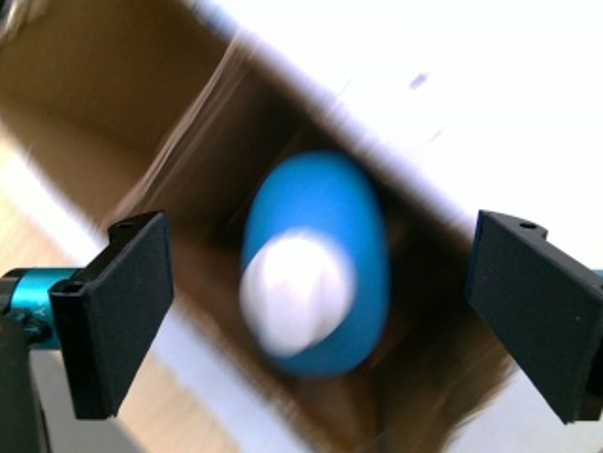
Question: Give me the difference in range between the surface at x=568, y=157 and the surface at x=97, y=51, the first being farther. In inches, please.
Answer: 2.5

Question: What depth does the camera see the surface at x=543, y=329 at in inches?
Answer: 3.2

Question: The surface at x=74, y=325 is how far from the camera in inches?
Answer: 2.6

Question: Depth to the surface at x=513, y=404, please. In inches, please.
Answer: 11.7

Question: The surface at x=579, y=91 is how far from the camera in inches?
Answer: 11.3

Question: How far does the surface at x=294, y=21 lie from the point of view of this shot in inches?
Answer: 12.7

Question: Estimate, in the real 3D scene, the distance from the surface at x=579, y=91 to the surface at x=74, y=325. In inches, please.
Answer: 13.2

